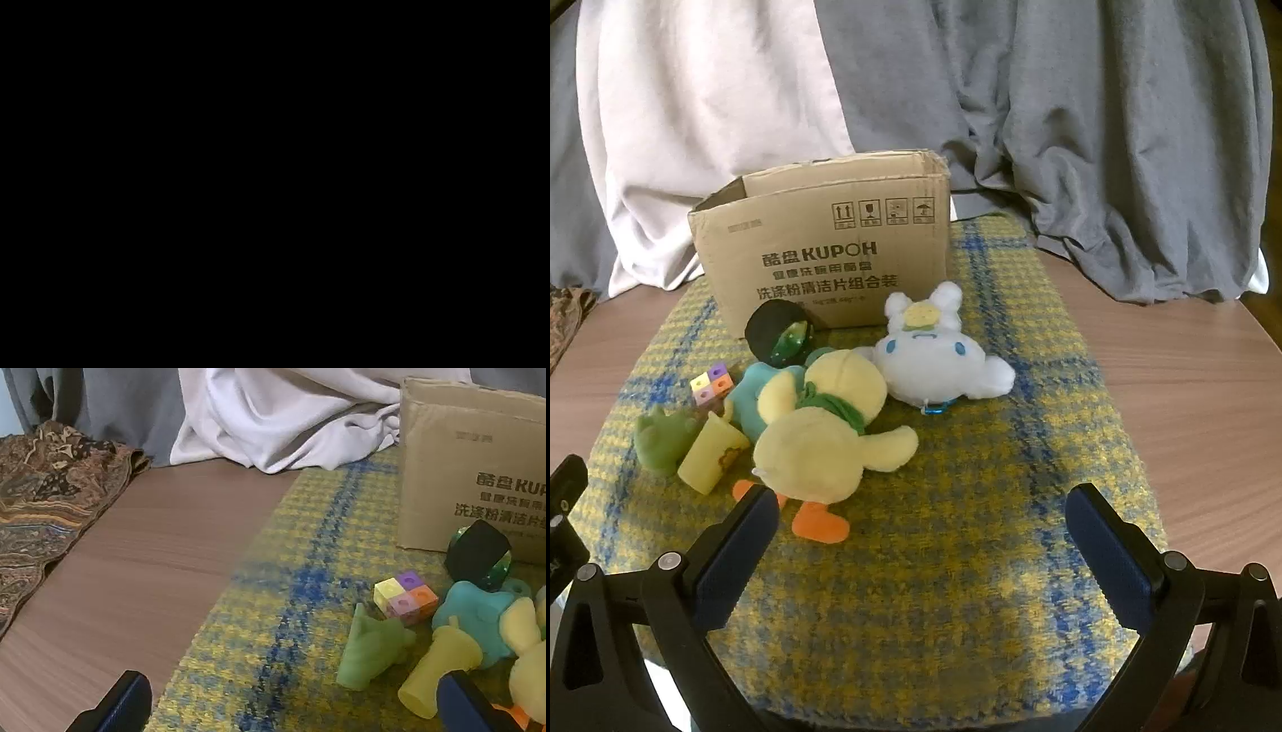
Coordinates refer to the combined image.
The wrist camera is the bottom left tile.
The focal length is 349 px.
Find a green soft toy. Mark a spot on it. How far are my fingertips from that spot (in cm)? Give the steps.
Where the fingertips would meet: pixel (293, 664), depth ≈ 13.1 cm
Green soft toy: pixel (370, 648), depth ≈ 21.0 cm
Ahead = object depth − fingertip depth = 21.0 − 13.1 = 7.9 cm
Right of the fingertips ≈ 4.8 cm
Down from the fingertips ≈ 1.1 cm
Total distance = √(ahead² + right² + down²) = √(7.9² + 4.8² + 1.1²) = 9.3 cm
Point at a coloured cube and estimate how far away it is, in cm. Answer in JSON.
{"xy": [405, 599], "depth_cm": 27.1}
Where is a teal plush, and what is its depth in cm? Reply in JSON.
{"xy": [479, 614], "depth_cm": 24.1}
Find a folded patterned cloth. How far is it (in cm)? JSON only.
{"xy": [15, 536], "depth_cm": 45.2}
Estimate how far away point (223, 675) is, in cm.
25.6
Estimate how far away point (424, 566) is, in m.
0.325
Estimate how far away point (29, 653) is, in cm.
29.2
